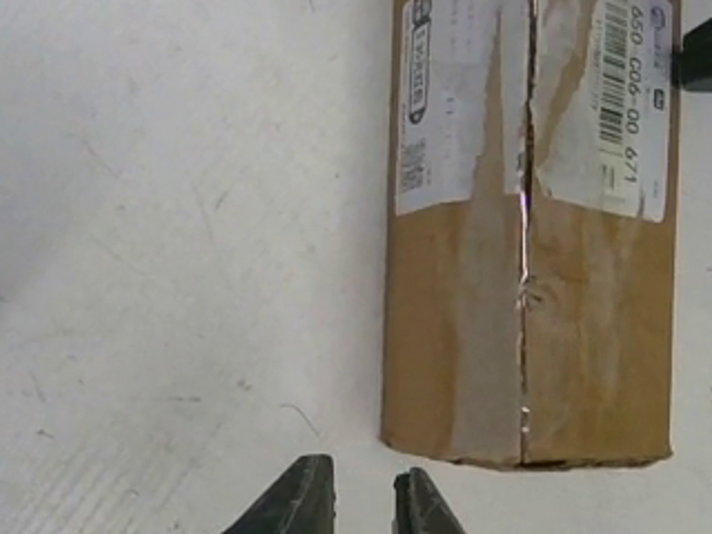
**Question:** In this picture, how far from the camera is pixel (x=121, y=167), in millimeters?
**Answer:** 269 mm.

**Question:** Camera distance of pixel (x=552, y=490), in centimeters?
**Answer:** 35.6 cm.

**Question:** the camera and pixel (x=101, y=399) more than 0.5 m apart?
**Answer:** No.

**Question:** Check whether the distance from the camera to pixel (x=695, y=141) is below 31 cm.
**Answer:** No.

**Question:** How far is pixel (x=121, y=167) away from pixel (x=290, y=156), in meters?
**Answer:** 0.058 m.

